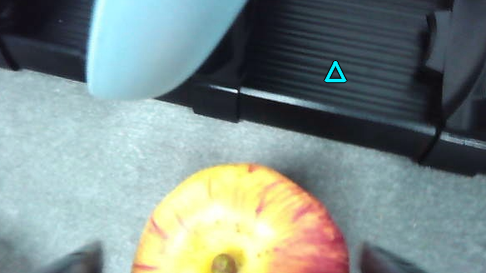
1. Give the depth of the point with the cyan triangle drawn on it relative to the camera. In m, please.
It's about 0.188 m away.
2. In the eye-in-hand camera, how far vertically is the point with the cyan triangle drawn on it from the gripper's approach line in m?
0.054 m up in the wrist view.
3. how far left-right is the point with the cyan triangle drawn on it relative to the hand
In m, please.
0.051 m right to line up with the point with the cyan triangle drawn on it.
